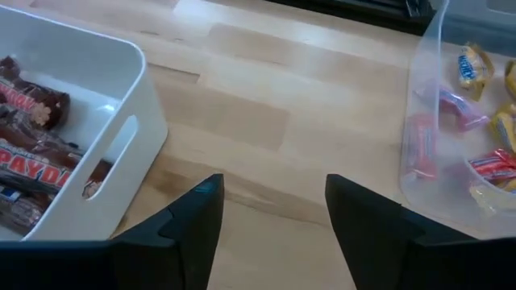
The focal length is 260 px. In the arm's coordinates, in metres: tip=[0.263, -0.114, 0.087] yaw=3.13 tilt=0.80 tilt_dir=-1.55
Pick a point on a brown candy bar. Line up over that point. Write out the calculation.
Brown candy bar: at (43, 101)
Going straight down, the gripper lands at: (274, 225)
Gap right in the image ≈ -0.184 m
Gap up in the image ≈ 0.091 m
Image right, in the arm's axes = (cos(yaw), sin(yaw)) = (cos(3.13), sin(3.13)) = (-1.000, 0.012)
Image up, in the arm's axes = (-sin(yaw), cos(yaw)) = (-0.012, -1.000)
Move = gap right × image right + gap up × image up = -0.184 × (-1.000, 0.012) + 0.091 × (-0.012, -1.000) = (0.183, -0.093) m
Target = tip + move = (0.263, -0.114) + (0.183, -0.093) = (0.446, -0.207) m
Distance to move = √(0.183² + (-0.093)²) = 0.205 m
Already lined up (within 0.02 m)? 0.205 ≥ 0.02, so no
